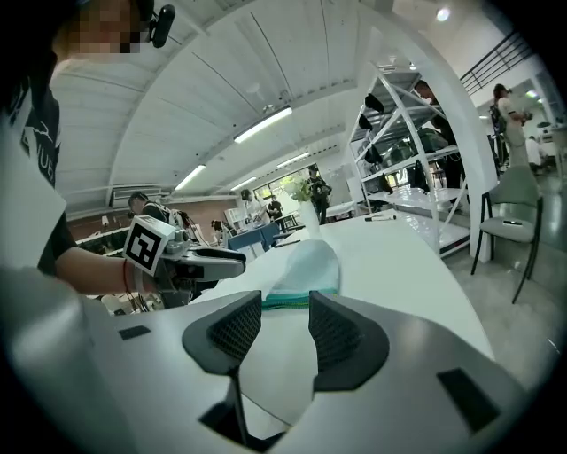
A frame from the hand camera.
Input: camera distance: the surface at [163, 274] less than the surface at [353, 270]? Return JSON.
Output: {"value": true}
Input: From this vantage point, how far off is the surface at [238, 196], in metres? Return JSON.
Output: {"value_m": 5.259}
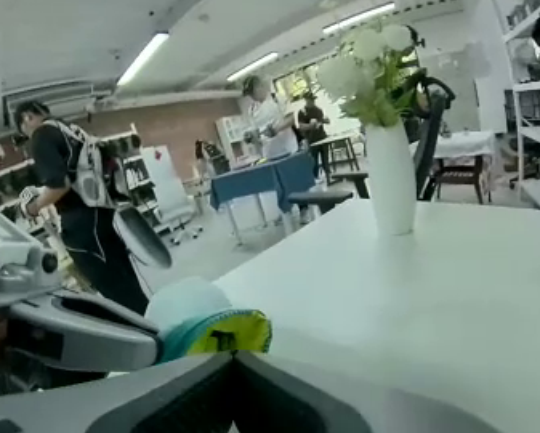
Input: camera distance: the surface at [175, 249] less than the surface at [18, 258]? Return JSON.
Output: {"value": false}
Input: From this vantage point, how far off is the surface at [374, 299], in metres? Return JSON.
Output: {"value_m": 0.270}
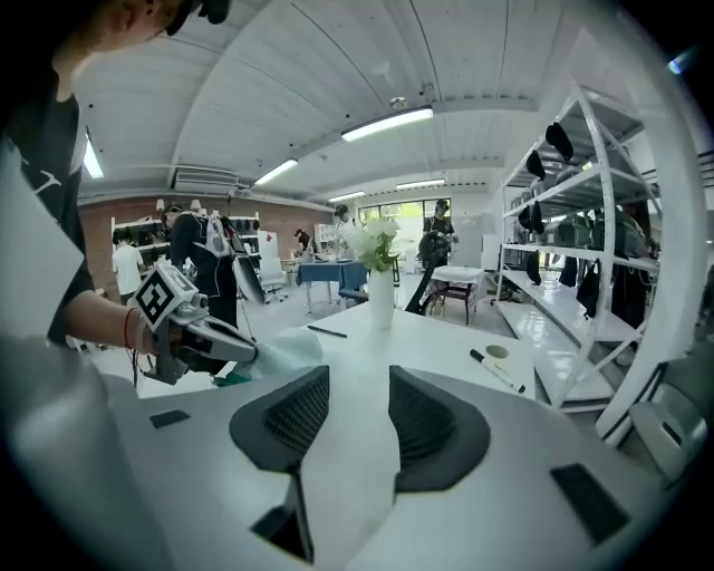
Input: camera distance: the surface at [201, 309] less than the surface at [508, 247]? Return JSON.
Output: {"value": true}
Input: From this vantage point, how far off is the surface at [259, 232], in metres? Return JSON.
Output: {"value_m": 3.613}
